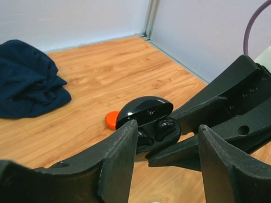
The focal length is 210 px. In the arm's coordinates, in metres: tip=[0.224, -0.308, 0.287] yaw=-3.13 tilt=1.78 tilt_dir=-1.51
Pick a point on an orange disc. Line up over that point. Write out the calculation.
Orange disc: pixel (111, 120)
Spot straight below the gripper: (161, 142)
Error right in the image ≈ -0.071 m
Error up in the image ≈ 0.242 m
Image right, in the arm's axes = (cos(yaw), sin(yaw)) = (cos(-3.13), sin(-3.13)) = (-1.000, -0.012)
Image up, in the arm's axes = (-sin(yaw), cos(yaw)) = (0.012, -1.000)
Move = error right × image right + error up × image up = -0.071 × (-1.000, -0.012) + 0.242 × (0.012, -1.000) = (0.074, -0.241) m
Goal = tip + move = (0.224, -0.308) + (0.074, -0.241) = (0.298, -0.549) m
Distance to move = √(0.074² + (-0.241)²) = 0.252 m
Already lined up (within 0.02 m)? 0.252 ≥ 0.02, so no
